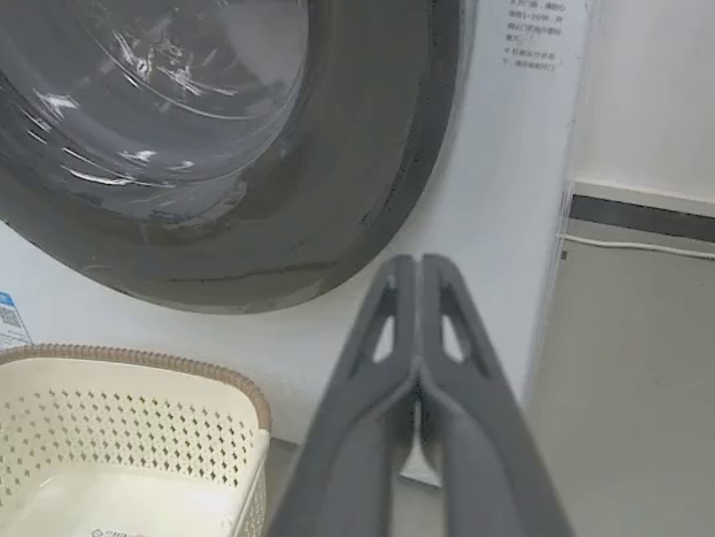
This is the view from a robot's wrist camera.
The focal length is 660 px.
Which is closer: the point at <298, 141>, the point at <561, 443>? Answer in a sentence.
Of the point at <298, 141> and the point at <561, 443>, the camera is closer to the point at <298, 141>.

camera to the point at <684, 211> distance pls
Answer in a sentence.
The point at <684, 211> sits 91cm from the camera.

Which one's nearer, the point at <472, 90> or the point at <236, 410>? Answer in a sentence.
Of the point at <236, 410> and the point at <472, 90>, the one nearer the lens is the point at <472, 90>.

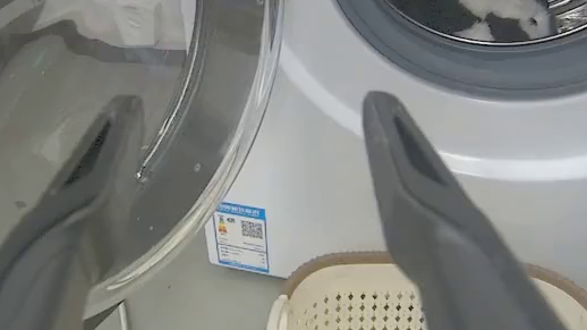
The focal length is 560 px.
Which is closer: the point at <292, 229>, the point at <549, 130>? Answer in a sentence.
Of the point at <292, 229> and the point at <549, 130>, the camera is closer to the point at <549, 130>.

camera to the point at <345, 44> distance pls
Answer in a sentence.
The point at <345, 44> sits 53cm from the camera.

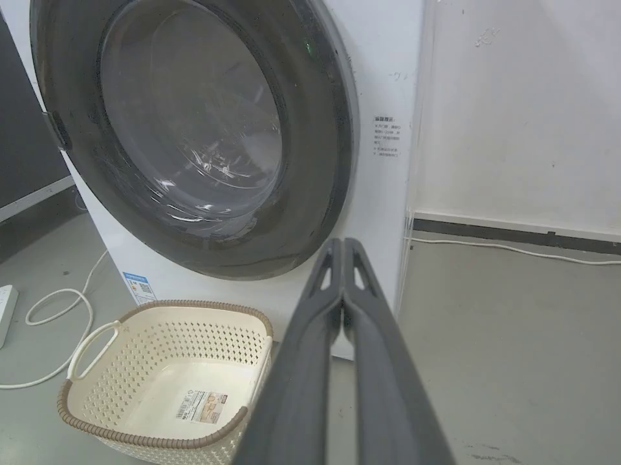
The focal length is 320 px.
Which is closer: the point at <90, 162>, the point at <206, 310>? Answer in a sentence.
Of the point at <90, 162> and the point at <206, 310>, the camera is closer to the point at <90, 162>.

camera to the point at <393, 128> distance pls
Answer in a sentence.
The point at <393, 128> sits 35cm from the camera.

